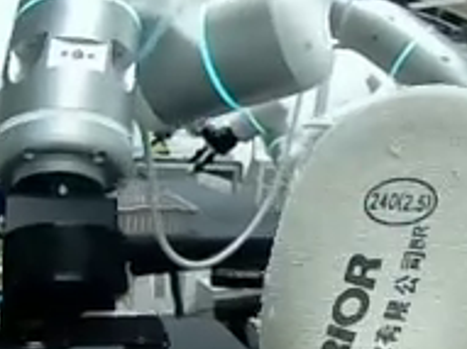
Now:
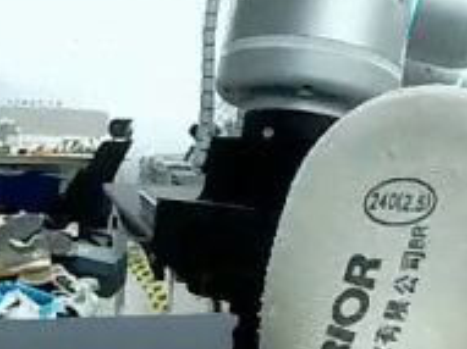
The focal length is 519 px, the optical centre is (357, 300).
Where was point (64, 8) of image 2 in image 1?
hidden
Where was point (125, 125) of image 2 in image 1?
hidden
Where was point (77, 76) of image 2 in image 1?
hidden
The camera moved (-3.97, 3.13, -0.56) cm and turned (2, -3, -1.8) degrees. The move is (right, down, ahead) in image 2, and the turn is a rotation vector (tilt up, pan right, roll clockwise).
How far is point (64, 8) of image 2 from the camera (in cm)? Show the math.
Same point in image 1: hidden, so can't triangulate
Depth: about 360.3 cm
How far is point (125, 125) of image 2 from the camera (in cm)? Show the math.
Same point in image 1: hidden, so can't triangulate
Depth: about 357.8 cm
